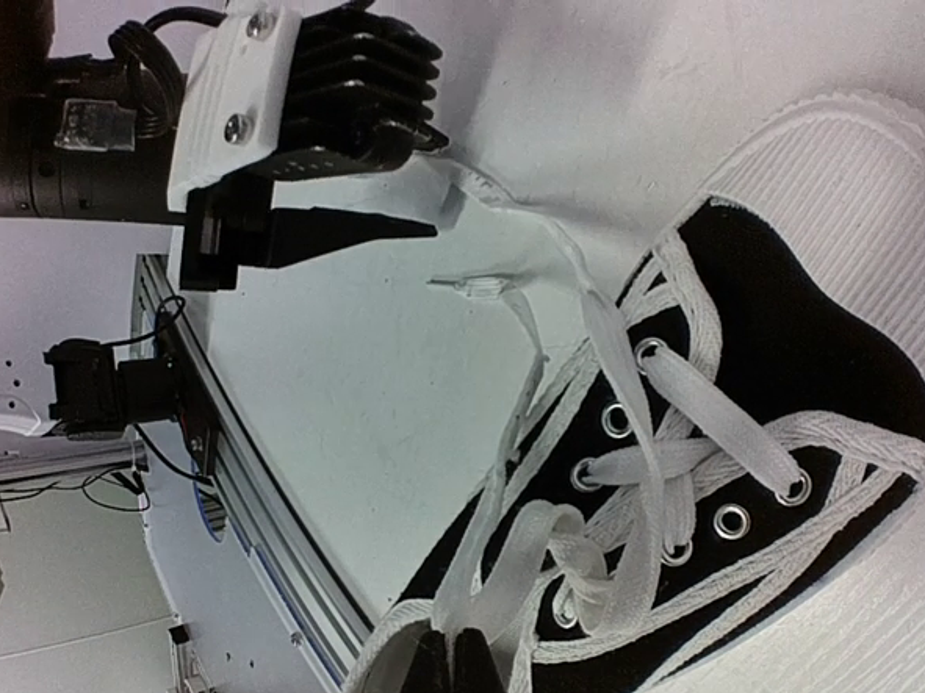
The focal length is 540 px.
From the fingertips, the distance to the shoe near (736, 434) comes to 6.8 centimeters.
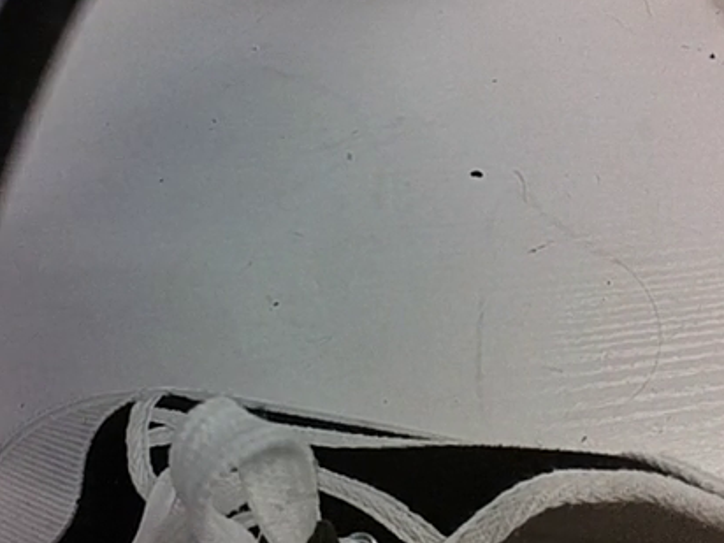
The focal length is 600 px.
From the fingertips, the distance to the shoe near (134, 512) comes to 7.1 centimeters.
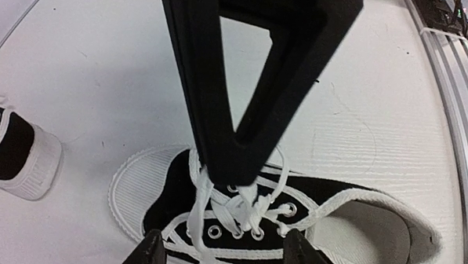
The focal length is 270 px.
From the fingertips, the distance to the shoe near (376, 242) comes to 13.2 centimeters.
